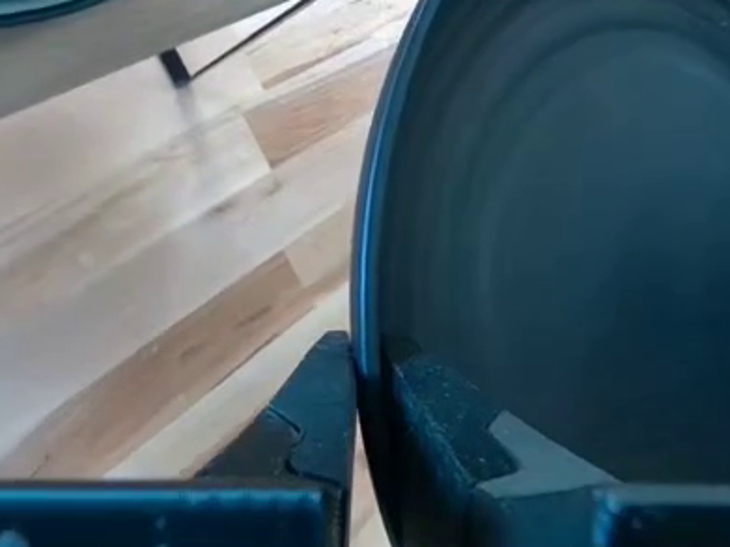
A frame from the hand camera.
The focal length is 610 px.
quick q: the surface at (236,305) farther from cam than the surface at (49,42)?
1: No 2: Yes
2: Yes
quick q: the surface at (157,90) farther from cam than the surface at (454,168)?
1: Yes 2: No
1: Yes
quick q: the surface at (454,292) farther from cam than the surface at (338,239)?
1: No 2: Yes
1: No
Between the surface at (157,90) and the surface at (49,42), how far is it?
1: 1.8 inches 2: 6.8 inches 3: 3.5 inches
2: 6.8 inches
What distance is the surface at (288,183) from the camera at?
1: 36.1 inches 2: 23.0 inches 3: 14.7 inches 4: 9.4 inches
3: 14.7 inches
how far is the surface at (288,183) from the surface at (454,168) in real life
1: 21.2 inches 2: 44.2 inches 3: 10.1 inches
3: 10.1 inches
